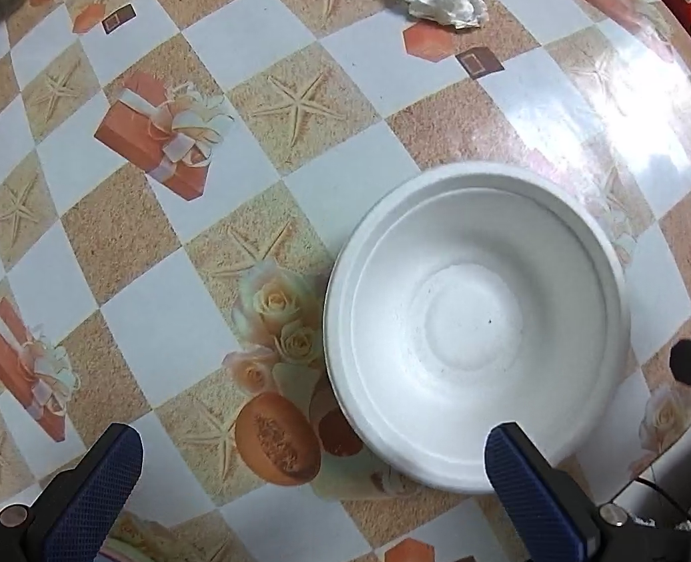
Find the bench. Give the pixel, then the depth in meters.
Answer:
[297,189], 0.178 meters

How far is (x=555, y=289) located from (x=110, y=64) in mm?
255

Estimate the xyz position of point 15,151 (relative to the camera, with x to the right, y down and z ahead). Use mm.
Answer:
(-200, -85, 183)

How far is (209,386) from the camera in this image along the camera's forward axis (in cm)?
17.6

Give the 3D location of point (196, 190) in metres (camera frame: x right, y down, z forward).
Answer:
(-0.068, -0.043, 0.179)

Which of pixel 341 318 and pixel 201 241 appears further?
pixel 201 241

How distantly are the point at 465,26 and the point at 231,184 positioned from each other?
0.470 feet

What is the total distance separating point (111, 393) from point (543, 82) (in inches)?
10.65

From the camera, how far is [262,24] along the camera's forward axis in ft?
0.594

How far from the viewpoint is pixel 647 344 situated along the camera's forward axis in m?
0.170

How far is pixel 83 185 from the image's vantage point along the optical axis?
180mm

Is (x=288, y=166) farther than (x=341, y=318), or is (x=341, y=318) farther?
(x=288, y=166)

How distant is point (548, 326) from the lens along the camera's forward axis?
15.7cm

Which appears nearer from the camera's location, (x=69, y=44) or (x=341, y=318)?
(x=341, y=318)

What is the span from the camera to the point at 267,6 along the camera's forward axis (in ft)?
0.595

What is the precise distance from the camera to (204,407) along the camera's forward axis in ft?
0.575

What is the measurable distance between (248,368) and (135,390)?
61 mm

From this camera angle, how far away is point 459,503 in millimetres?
170
